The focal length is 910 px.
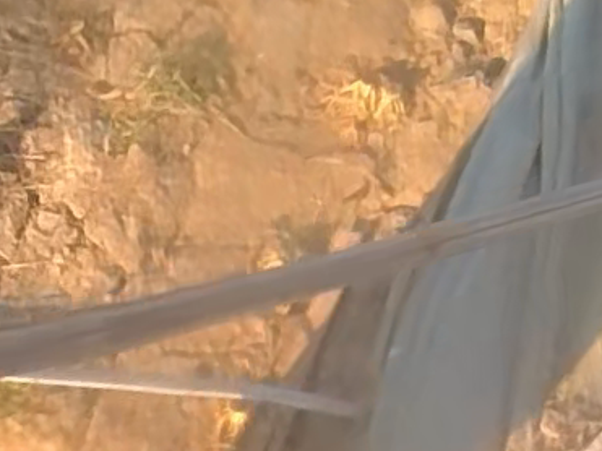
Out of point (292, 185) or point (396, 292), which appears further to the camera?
point (292, 185)

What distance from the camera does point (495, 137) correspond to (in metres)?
1.440

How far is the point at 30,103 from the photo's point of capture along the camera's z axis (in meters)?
1.562

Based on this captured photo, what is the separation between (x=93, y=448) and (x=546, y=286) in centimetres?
69.0

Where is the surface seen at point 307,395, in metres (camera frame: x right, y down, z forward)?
(0.009, 0.248, 1.332)

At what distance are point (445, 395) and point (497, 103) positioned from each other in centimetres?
47.9

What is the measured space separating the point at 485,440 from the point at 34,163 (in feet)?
2.786

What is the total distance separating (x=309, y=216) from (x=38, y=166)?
18.33 inches

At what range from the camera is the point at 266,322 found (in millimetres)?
1411

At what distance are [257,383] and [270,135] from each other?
1.444 feet

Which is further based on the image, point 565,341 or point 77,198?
point 77,198

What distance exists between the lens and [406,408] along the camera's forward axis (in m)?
1.278

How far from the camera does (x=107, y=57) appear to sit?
1.626 m

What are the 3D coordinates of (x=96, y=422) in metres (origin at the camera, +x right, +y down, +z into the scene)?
(-0.306, 0.294, 1.343)

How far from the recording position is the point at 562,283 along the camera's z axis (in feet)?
4.138

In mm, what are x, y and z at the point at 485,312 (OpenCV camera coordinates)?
(257, 121, 1287)

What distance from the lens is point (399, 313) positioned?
1318mm

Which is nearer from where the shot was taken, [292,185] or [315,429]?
[315,429]

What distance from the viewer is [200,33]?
167.5 centimetres

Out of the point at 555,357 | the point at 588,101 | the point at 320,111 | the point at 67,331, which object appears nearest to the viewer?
the point at 67,331

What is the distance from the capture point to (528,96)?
144.7 centimetres

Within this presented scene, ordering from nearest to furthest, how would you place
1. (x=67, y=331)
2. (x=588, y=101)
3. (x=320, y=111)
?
(x=67, y=331) → (x=588, y=101) → (x=320, y=111)

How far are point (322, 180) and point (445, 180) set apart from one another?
0.205 meters
